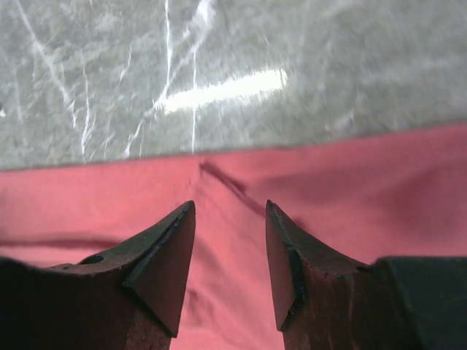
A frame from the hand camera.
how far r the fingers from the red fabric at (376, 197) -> 8.4 centimeters.
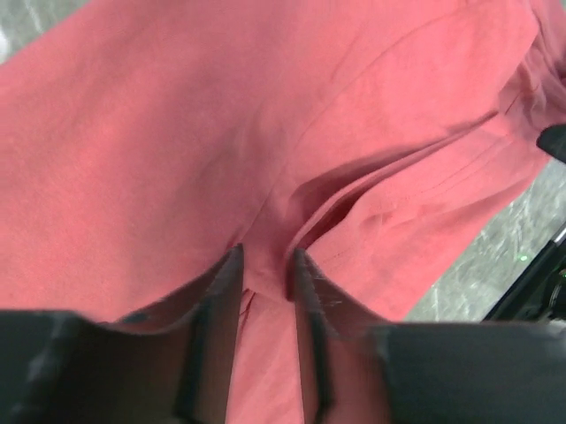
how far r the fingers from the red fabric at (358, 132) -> 7.6 centimeters.
